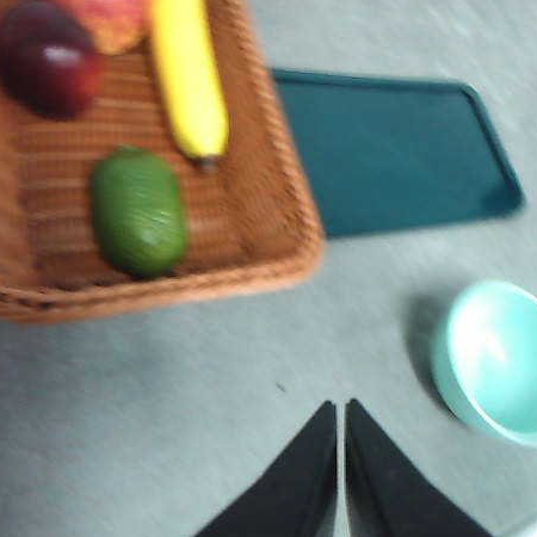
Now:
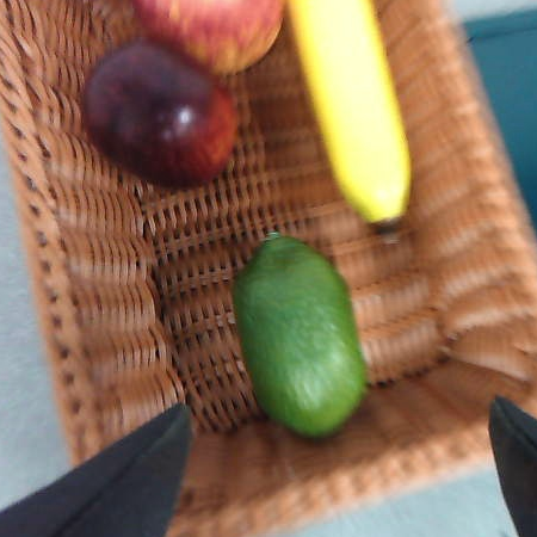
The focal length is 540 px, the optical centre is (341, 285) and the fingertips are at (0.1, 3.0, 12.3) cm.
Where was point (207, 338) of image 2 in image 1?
[61, 224]
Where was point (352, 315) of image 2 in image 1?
[180, 198]
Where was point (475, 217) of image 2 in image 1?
[266, 157]
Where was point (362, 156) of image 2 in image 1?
[195, 112]
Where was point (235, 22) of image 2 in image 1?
[116, 11]
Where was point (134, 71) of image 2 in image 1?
[38, 13]
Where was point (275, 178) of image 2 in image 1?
[127, 130]
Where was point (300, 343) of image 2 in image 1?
[143, 201]
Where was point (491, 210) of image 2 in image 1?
[276, 151]
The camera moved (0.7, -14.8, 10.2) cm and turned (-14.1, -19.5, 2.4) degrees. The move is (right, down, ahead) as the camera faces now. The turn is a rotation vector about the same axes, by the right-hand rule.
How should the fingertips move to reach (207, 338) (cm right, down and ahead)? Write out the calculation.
Match in image 1: (61, 224)
Lens distortion: small
Corrected for the turn = (61, 224) rotated by (14.1, 19.5, -2.4) degrees = (253, 104)
Shift in y = 104 - 338 = -234 px
Pixels from centre = 104 - 285 = -181 px
Depth = (focal length * move down - pixels from centre * move ahead) / shift = (540 * (-14.8) - (-181) * 10.2) / (-234) = (-7992 - (-1846.2)) / (-234) = -6145.8 / (-234) = 26.3 cm
Right of the camera = (x - centre x) * depth / focal length = (207 - 341) * 26.3 / 540 = -6.5 cm
Down from the camera = (y - centre y) * depth / focal length = (338 - 285) * 26.3 / 540 = 2.6 cm
From the fingertips = (right, down, depth) - fingertips = (-6.5, 2.6, 26.3) - (0.1, 3.0, 12.3) = (-6.6, -0.4, 14.0) cm
Would closing now pinch that exact spot? no
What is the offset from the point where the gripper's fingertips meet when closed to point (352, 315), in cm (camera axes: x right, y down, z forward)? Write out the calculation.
Match in image 1: (180, 198)
Lens distortion: small
Corrected for the turn = (180, 198) rotated by (14.1, 19.5, -2.4) degrees = (358, 62)
Shift in y = 62 - 315 = -253 px
Pixels from centre = 62 - 285 = -223 px
Depth = (focal length * move down - pixels from centre * move ahead) / shift = (540 * (-14.8) - (-223) * 10.2) / (-253) = (-7992 - (-2274.6)) / (-253) = -5717.4 / (-253) = 22.6 cm
Right of the camera = (x - centre x) * depth / focal length = (352 - 341) * 22.6 / 540 = 0.5 cm
Down from the camera = (y - centre y) * depth / focal length = (315 - 285) * 22.6 / 540 = 1.3 cm
From the fingertips = (right, down, depth) - fingertips = (0.5, 1.3, 22.6) - (0.1, 3.0, 12.3) = (0.4, -1.7, 10.3) cm
Would closing now pinch that exact spot? no
